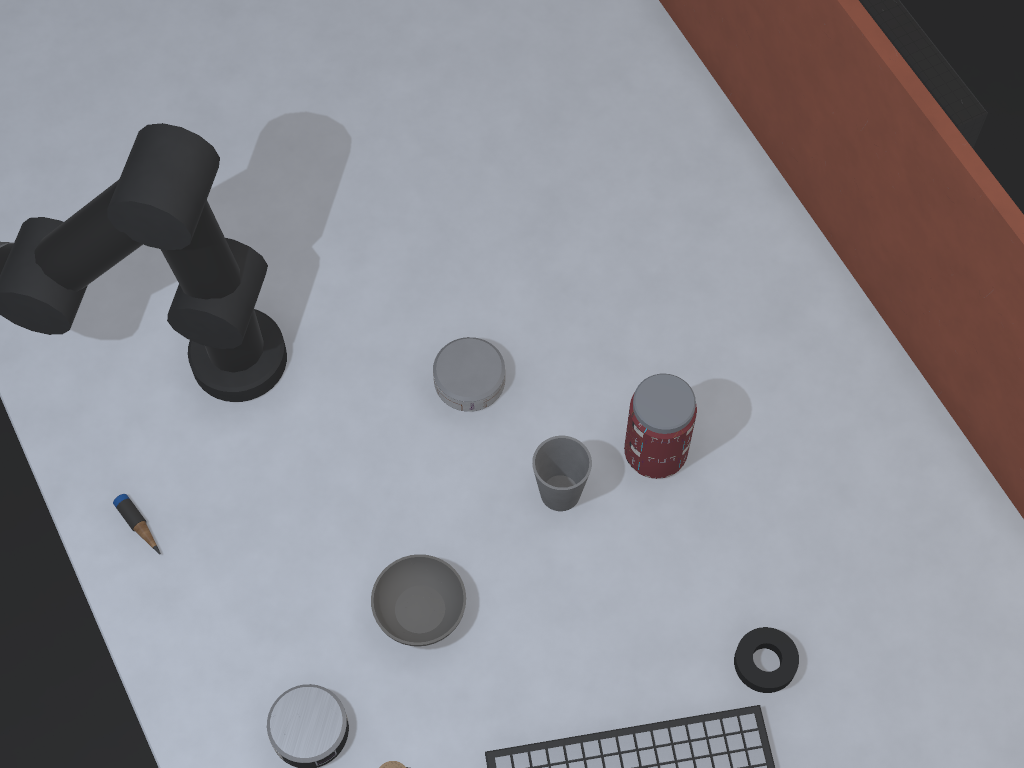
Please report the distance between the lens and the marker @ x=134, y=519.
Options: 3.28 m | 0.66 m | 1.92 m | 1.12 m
1.92 m
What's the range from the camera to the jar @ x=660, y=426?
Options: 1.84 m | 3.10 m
1.84 m
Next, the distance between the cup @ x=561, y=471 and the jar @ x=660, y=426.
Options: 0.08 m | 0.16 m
0.16 m
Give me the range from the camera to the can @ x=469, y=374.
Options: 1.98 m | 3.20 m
1.98 m
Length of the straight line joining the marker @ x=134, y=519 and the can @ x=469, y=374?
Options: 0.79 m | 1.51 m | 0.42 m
0.42 m
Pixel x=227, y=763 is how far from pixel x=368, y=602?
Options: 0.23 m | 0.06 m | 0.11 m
0.23 m
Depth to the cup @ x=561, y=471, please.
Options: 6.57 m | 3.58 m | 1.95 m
1.95 m
